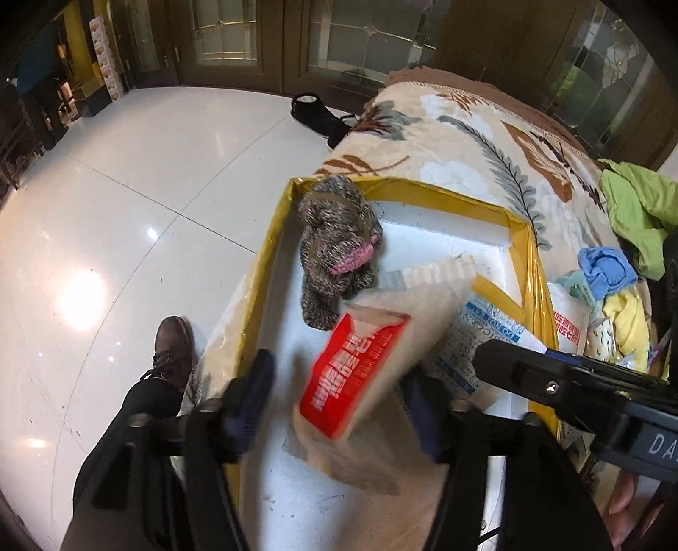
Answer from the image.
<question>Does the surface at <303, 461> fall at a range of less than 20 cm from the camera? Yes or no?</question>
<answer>yes</answer>
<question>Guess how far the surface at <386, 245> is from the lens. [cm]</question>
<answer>18.3 cm</answer>
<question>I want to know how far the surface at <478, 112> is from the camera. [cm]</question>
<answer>29.4 cm</answer>
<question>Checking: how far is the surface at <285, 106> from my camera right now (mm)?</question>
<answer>946 mm</answer>
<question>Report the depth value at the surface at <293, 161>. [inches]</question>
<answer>31.1 in</answer>
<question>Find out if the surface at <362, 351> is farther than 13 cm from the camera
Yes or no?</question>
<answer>no</answer>
